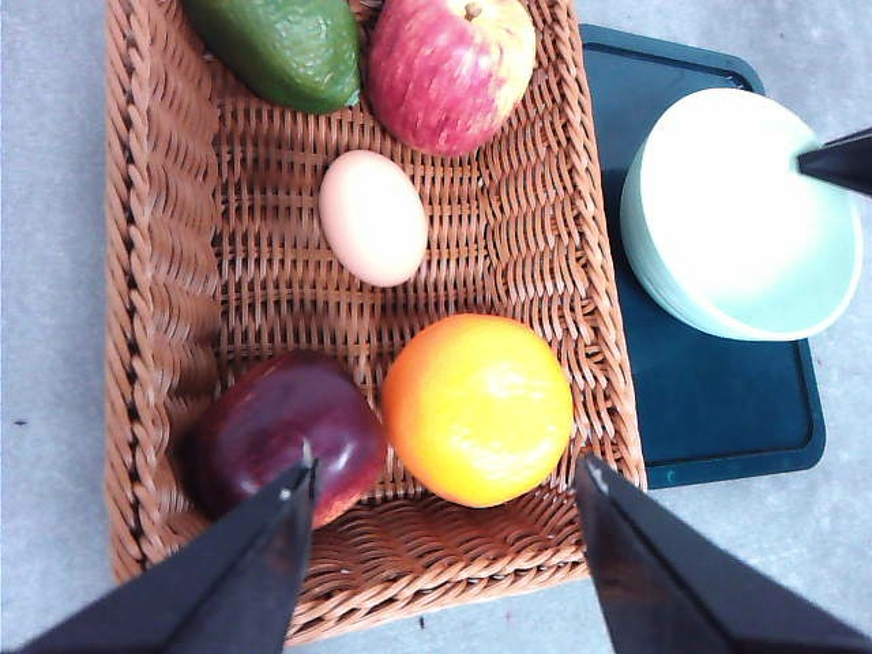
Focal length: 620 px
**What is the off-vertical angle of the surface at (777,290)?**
32 degrees

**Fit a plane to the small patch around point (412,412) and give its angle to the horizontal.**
58 degrees

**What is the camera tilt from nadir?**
24 degrees

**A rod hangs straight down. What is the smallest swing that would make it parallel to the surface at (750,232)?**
63 degrees

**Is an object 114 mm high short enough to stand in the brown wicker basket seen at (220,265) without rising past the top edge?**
no

